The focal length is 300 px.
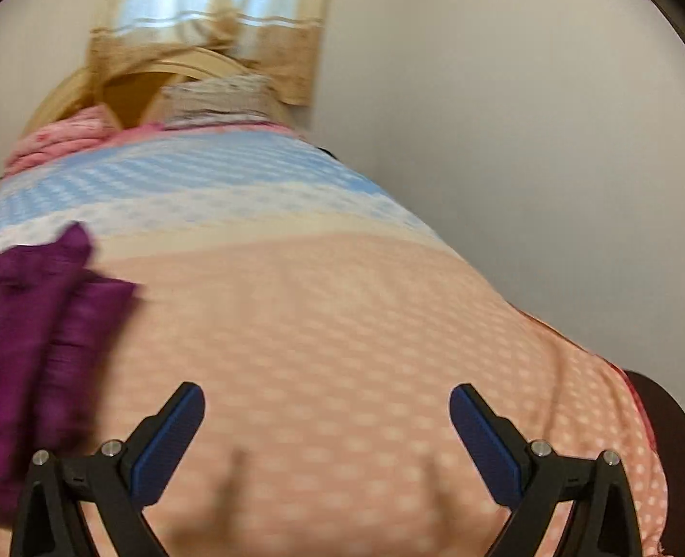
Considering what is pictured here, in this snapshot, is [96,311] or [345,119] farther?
[345,119]

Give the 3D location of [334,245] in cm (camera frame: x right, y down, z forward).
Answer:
(-1.0, -4.1, 36.3)

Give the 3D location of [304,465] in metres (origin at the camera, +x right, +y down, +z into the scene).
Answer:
(-0.021, 0.108, 0.146)

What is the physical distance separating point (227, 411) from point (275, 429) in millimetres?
33

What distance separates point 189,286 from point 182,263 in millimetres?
48

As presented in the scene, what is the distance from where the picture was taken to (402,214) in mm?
553

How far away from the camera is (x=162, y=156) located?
0.684 meters

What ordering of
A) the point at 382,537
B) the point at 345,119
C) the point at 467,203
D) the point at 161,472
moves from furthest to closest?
1. the point at 345,119
2. the point at 467,203
3. the point at 382,537
4. the point at 161,472

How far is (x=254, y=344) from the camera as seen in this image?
21.3 centimetres

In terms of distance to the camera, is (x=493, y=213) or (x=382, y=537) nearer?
(x=382, y=537)

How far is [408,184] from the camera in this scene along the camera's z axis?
1.684m

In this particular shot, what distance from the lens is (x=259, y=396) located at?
177 mm

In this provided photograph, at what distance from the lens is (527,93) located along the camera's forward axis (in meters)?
0.820

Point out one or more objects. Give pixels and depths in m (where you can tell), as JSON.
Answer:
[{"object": "jacket", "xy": [20, 348]}, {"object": "pale wall", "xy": [526, 164], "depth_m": 0.939}, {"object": "cover", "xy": [333, 309], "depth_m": 0.261}, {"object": "patterned pillow", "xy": [222, 98], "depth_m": 1.241}, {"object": "wooden headboard", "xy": [140, 75]}, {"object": "folded pink blanket", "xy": [63, 135]}]

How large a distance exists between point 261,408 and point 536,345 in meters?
0.298

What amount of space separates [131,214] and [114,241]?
94 mm

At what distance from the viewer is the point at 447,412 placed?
18.8 cm

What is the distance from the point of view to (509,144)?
38.78 inches
